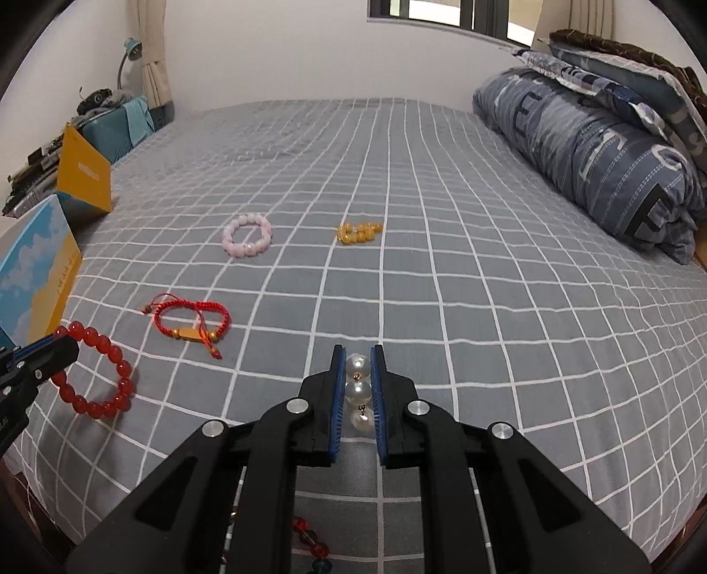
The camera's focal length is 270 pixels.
Q1. Tell me how far into the scene the spot at pixel (325, 134) sits, measured from the camera. (in millimetres)
A1. It's 683 mm away.

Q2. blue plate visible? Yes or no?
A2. No.

Q3. Locate a bed with one point.
A3. (441, 265)

Q4. Let me know whether the pearls at (358, 392) is farther from the camera than 50 mm. Yes or no?
A4. Yes.

Q5. What's the z-distance of the spot at pixel (282, 88) from the camera? (in millimetres)
A5. I'd estimate 899 mm.

